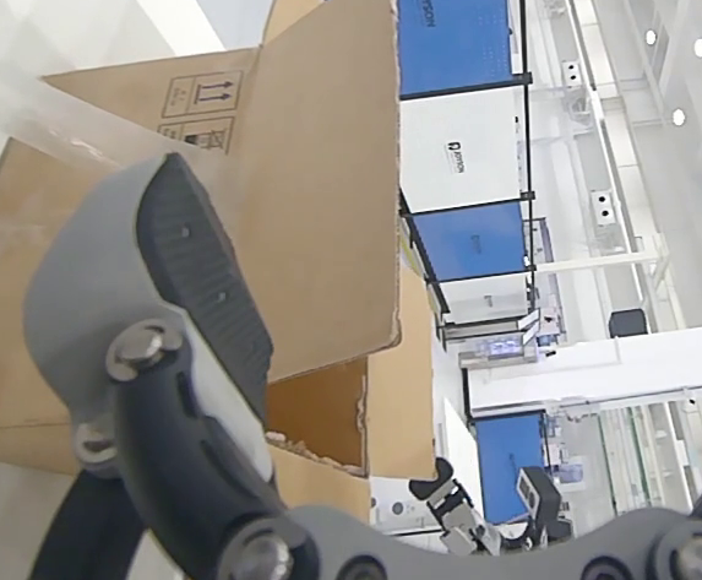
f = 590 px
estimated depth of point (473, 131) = 3.868 m
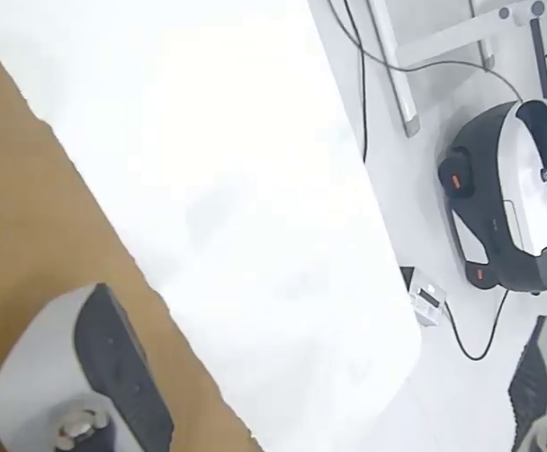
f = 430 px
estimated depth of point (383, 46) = 1.390 m
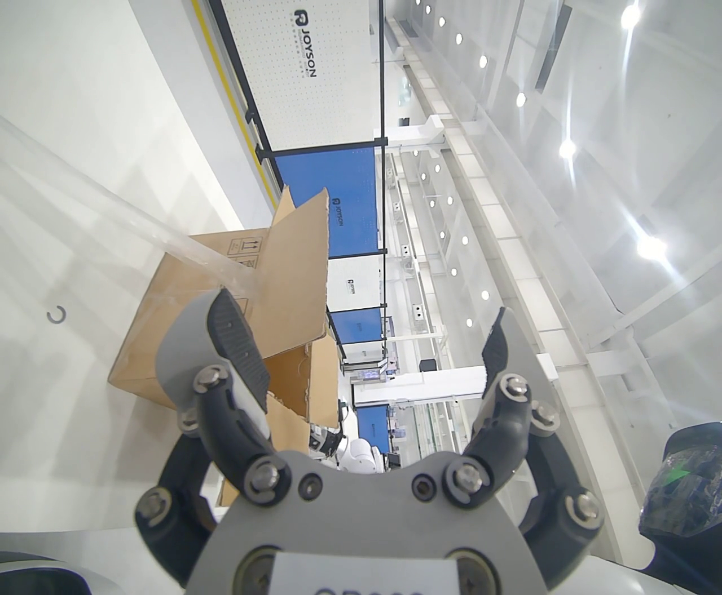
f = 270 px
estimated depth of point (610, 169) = 3.334 m
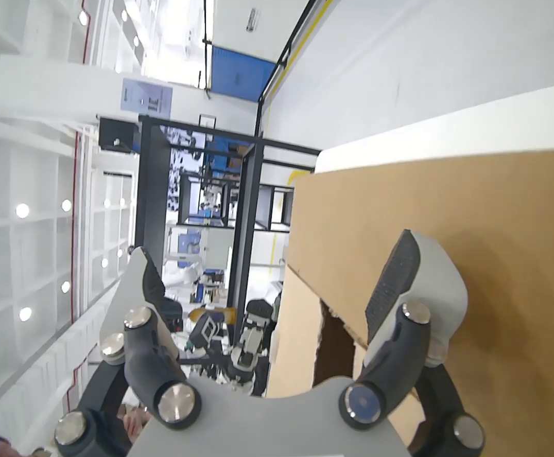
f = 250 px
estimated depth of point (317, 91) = 2.210 m
